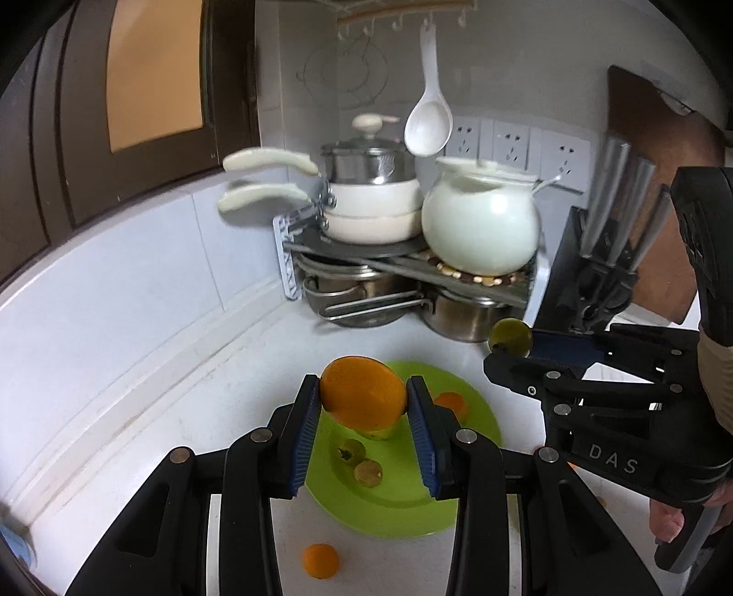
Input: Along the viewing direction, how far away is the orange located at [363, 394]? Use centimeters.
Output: 10.2 cm
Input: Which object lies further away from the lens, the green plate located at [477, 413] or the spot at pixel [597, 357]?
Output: The green plate located at [477, 413]
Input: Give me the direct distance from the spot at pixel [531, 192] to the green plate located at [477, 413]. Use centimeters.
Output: 26.1 cm
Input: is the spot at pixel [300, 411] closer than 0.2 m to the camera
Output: Yes
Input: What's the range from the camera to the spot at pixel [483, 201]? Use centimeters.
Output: 25.6 cm
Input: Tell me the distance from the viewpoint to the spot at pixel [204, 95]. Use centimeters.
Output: 30.4 cm
